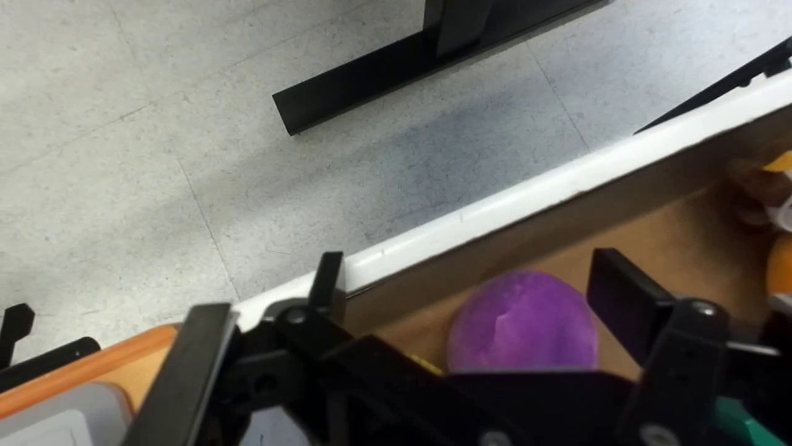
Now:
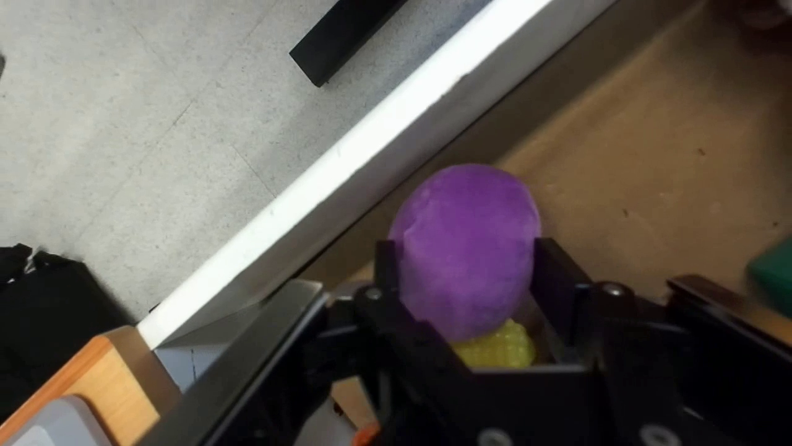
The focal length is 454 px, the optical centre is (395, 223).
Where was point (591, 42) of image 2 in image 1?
[619, 191]
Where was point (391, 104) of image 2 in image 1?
[514, 194]
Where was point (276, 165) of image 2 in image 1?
[220, 193]
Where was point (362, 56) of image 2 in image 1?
[342, 122]
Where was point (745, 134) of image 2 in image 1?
[714, 294]
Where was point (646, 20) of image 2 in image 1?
[661, 189]
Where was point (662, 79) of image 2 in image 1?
[665, 236]
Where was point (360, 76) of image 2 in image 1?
[334, 139]
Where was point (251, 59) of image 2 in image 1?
[230, 87]
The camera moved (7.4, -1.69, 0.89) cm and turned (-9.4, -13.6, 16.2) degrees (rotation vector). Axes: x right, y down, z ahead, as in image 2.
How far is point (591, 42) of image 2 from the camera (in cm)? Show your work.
Match in image 1: (619, 191)
Lens distortion: small
Without the rotation = (619, 191) rotated by (9.4, 13.6, -16.2) degrees = (751, 11)
Shift in x = 751 − 591 = 160 px
Pixels from centre = 751 − 395 = 356 px
Depth = (focal length × move right − pixels from centre × move ahead) / shift = (454 × 7.4 − 356 × 0.89) / 160 = (3359.6 − 316.84) / 160 = 3042.76 / 160 = 19.0 cm
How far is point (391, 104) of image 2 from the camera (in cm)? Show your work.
Match in image 1: (514, 194)
Lens distortion: small
Without the rotation = (514, 194) rotated by (9.4, 13.6, -16.2) degrees = (618, 59)
Shift in x = 618 − 391 = 227 px
Pixels from centre = 618 − 395 = 223 px
Depth = (focal length × move right − pixels from centre × move ahead) / shift = (454 × 7.4 − 223 × 0.89) / 227 = (3359.6 − 198.47) / 227 = 3161.13 / 227 = 13.9 cm
